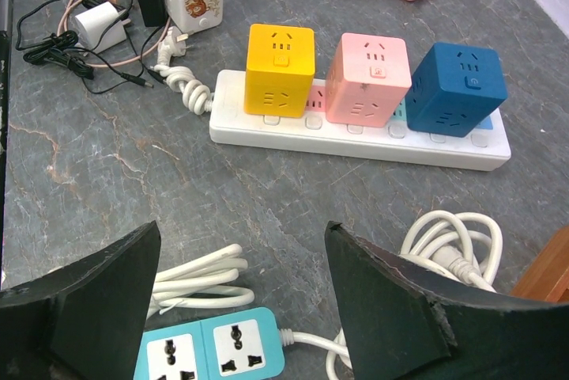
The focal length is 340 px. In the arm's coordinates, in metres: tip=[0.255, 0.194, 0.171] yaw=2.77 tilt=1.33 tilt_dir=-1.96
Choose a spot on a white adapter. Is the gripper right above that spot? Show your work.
White adapter: pixel (204, 19)
Going straight down, the gripper lands at: (234, 282)
Offset right in the picture ≈ -0.040 m
Offset up in the picture ≈ 0.314 m
Picture right, in the arm's axes = (cos(yaw), sin(yaw)) = (cos(2.77), sin(2.77)) = (-0.932, 0.363)
Picture up, in the arm's axes = (-sin(yaw), cos(yaw)) = (-0.363, -0.932)
Move = offset right × picture right + offset up × picture up = -0.040 × (-0.932, 0.363) + 0.314 × (-0.363, -0.932) = (-0.077, -0.307) m
New position = tip + move = (0.255, 0.194) + (-0.077, -0.307) = (0.178, -0.113) m
Length of the move = √((-0.077)² + (-0.307)²) = 0.317 m
Lined up (within 0.02 m)? 0.317 ≥ 0.02, so no
